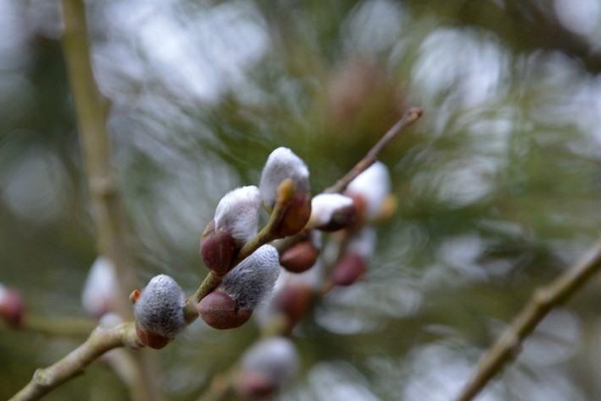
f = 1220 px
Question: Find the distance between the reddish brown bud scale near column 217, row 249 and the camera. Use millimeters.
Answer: Depth: 142 mm.

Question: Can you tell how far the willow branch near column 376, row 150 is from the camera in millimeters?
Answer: Close to 153 mm.

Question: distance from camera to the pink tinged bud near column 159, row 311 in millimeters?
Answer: Depth: 143 mm.

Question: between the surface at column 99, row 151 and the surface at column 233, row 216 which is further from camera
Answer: The surface at column 99, row 151, I'd say.

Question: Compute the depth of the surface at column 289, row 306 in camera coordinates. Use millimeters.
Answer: Estimated at 222 mm.

